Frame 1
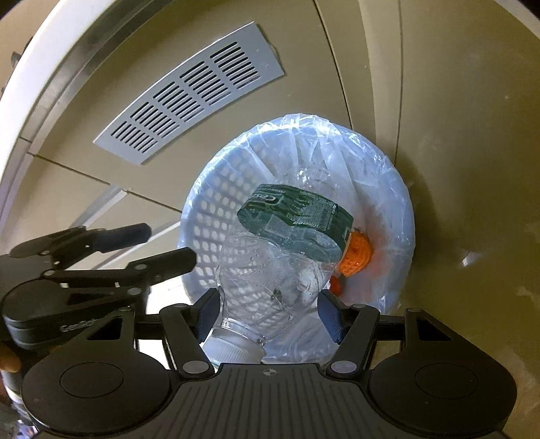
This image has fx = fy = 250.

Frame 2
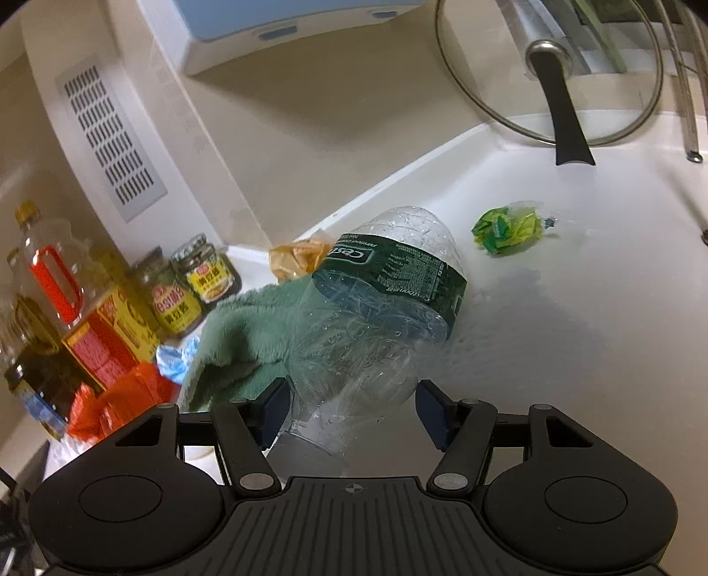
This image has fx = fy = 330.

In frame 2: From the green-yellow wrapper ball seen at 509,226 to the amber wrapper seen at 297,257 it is 17 cm.
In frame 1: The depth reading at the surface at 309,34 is 19 cm.
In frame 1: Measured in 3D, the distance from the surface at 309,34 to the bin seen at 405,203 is 19 cm.
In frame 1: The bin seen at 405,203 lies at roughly 19 cm from the camera.
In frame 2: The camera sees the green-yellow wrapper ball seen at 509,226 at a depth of 23 cm.
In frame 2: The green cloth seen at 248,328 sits 20 cm from the camera.
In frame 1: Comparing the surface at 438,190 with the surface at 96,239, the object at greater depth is the surface at 438,190.
